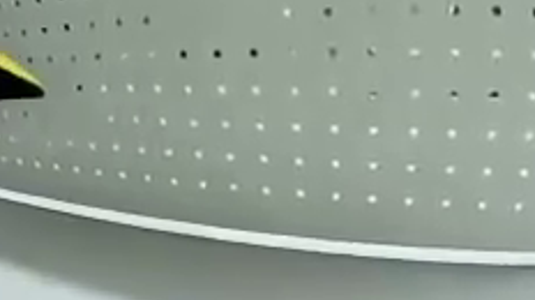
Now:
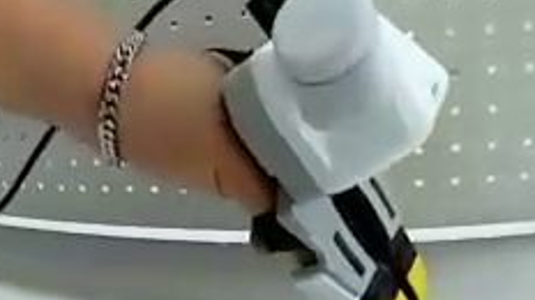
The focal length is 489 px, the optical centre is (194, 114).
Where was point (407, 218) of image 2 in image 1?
[430, 237]
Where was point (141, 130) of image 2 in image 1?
moved
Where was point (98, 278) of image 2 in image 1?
[108, 266]
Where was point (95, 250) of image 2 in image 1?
[107, 236]
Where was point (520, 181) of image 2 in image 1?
out of view
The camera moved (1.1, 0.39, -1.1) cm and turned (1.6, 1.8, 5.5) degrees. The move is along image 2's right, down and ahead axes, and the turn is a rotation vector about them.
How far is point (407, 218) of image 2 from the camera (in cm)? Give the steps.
Same point in image 1: (430, 237)
Lens distortion: too large to triangulate
Estimated depth ≈ 32.4 cm
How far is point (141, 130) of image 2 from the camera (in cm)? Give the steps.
Same point in image 1: it moved, so can't triangulate
Estimated depth ≈ 20.5 cm
